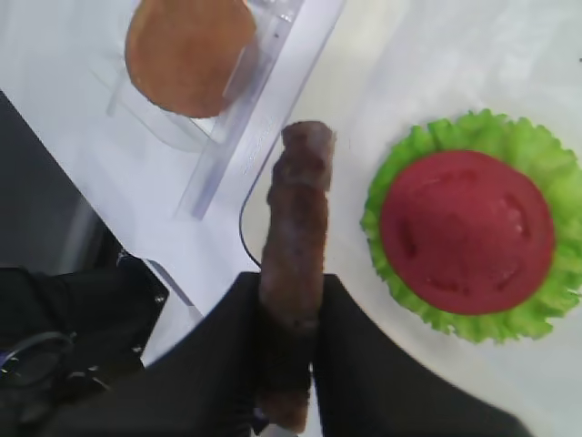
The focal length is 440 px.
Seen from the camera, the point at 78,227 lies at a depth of 1885mm.
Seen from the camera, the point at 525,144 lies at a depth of 216mm.
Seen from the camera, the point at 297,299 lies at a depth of 99mm.
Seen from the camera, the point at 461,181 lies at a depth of 225mm.
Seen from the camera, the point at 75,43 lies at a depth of 506mm.
